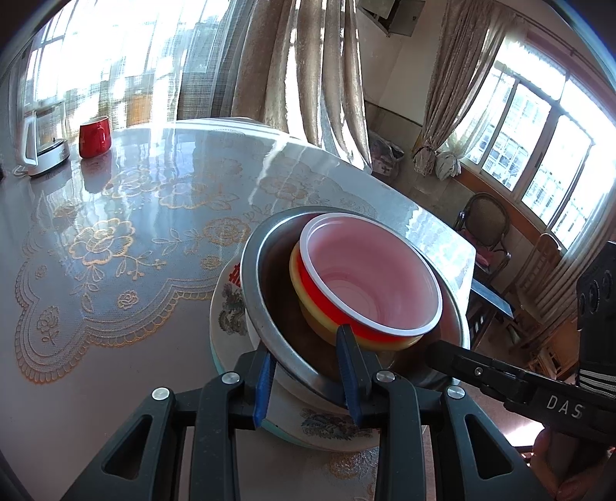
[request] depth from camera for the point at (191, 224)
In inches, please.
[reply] 10.4 inches
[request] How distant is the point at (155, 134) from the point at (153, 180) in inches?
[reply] 12.8 inches
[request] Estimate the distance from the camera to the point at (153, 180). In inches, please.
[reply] 12.3 inches
